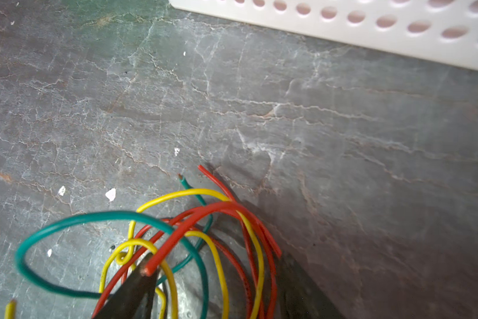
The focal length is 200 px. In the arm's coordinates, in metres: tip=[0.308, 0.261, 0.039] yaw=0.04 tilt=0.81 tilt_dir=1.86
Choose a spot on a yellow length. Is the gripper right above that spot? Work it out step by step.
Yellow length: at (138, 241)
Where the gripper would land: (226, 258)
Gap right in the image ≈ -0.046 m
Gap up in the image ≈ 0.010 m
Image right, in the arm's axes = (cos(yaw), sin(yaw)) = (cos(0.04), sin(0.04)) = (0.999, 0.040)
Image up, in the arm's axes = (-sin(yaw), cos(yaw)) = (-0.040, 0.999)
Move = gap right × image right + gap up × image up = -0.046 × (0.999, 0.040) + 0.010 × (-0.040, 0.999) = (-0.046, 0.008) m
Target = tip + move = (0.308, 0.261) + (-0.046, 0.008) = (0.262, 0.269) m
Distance to move = √((-0.046)² + 0.008²) = 0.047 m
Lined up (within 0.02 m)? 0.047 ≥ 0.02, so no
